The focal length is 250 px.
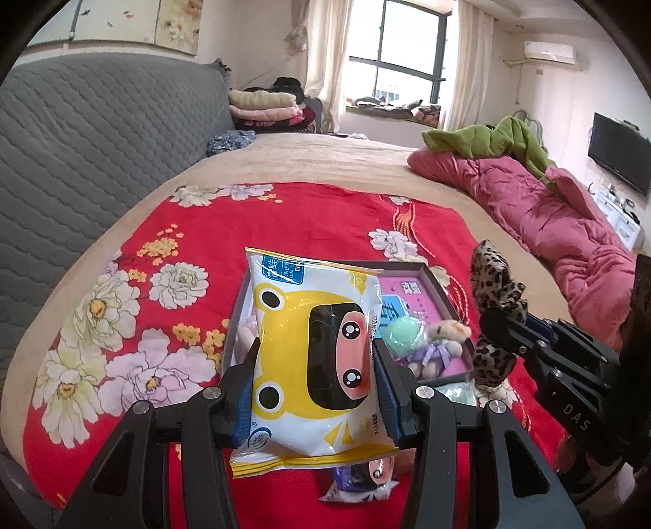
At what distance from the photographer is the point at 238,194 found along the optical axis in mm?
617

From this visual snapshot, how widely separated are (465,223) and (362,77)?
322.0 cm

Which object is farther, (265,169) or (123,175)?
(265,169)

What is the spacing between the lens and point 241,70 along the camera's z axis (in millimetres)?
1764

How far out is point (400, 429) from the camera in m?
0.07

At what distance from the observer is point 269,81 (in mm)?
1976

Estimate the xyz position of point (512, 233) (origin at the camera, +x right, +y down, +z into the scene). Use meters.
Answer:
(0.657, -0.156, 0.668)

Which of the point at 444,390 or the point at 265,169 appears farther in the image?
the point at 265,169

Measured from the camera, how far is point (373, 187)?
2.568 ft

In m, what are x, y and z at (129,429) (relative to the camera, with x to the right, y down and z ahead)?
(-0.059, 0.047, 0.050)

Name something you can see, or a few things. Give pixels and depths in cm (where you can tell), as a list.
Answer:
- red floral blanket (134,309): 30.3 cm
- grey headboard (81,134)
- small plush doll (438,342): 27.5 cm
- pink quilt (541,212)
- green puff (405,332): 28.0 cm
- pink card (411,299): 38.9 cm

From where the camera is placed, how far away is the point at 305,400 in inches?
3.66

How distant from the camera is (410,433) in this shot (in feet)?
0.21

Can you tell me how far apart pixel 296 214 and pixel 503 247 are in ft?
1.96

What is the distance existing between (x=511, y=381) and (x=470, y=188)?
86.5 centimetres

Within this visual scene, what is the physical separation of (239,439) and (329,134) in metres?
2.49

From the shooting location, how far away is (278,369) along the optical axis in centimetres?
9.5

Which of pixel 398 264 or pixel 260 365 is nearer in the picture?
pixel 260 365
